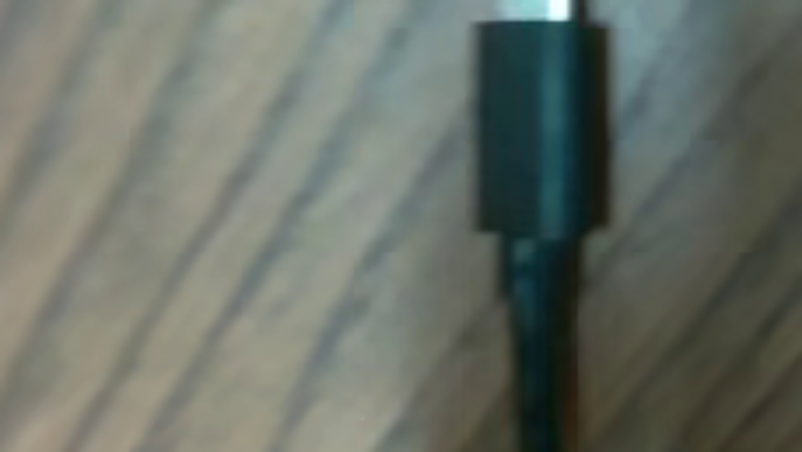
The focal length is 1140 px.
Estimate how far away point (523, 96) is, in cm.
10.7
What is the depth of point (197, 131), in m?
0.121
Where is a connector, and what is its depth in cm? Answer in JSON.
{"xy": [544, 50], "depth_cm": 10.5}
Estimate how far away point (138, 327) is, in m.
0.127
